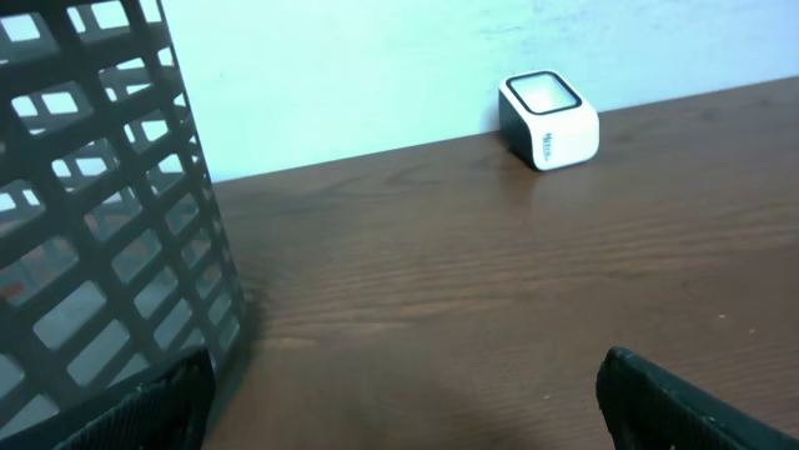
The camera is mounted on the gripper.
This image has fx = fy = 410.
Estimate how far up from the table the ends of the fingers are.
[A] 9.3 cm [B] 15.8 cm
B
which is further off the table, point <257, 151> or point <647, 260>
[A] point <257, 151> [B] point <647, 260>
A
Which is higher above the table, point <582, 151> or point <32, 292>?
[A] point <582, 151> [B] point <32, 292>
B
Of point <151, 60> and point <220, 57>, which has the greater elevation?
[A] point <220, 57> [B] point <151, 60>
B
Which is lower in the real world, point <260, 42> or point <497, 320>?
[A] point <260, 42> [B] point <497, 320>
B
